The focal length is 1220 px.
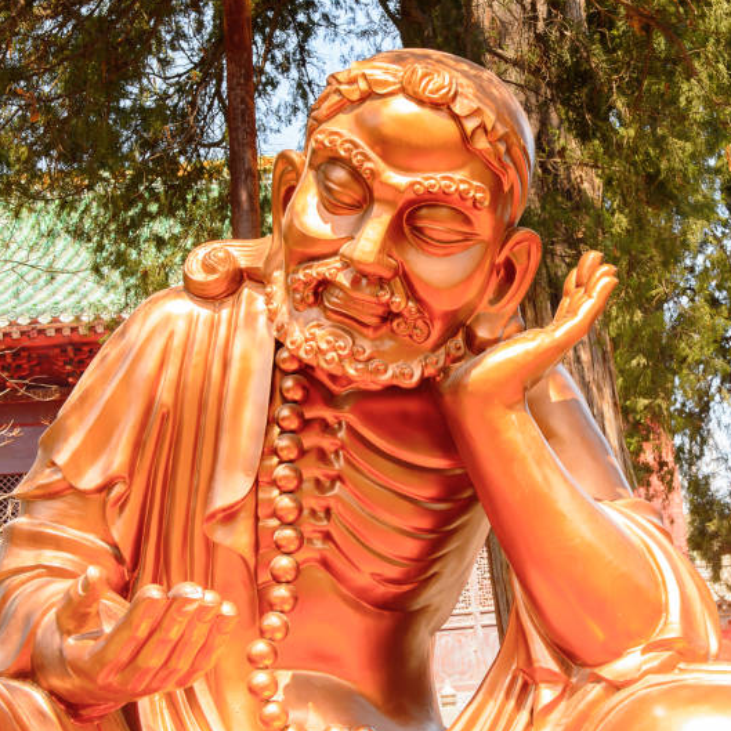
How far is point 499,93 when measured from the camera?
1.96m

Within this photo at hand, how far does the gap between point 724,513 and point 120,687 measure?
6.22m

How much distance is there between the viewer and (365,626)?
2013 mm

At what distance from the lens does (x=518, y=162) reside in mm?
1937

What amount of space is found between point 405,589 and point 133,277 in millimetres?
3675

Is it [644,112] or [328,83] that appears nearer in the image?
[328,83]

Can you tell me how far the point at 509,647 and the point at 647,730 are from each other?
0.35 m

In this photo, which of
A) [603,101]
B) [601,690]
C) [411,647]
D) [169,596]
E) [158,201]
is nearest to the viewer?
[169,596]

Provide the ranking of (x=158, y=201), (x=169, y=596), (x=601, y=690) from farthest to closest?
(x=158, y=201), (x=601, y=690), (x=169, y=596)

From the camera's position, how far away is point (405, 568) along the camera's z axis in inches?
79.8

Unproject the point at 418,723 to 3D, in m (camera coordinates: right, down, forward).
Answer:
(0.09, 0.58, 2.00)

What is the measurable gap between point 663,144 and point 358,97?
294 centimetres

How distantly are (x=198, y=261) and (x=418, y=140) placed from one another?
458 millimetres

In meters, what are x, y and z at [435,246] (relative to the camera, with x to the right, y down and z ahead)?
(0.11, -0.18, 1.88)

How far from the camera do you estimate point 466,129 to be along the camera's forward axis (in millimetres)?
1862

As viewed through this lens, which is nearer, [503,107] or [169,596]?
[169,596]

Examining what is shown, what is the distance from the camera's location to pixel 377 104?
1.88 metres

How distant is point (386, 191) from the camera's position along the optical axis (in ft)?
6.02

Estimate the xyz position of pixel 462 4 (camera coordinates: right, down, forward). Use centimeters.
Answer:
(34, -128, 436)

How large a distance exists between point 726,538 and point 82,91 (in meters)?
4.47

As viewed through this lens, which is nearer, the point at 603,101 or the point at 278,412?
the point at 278,412

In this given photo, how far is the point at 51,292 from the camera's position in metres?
9.03

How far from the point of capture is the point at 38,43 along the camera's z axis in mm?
4984
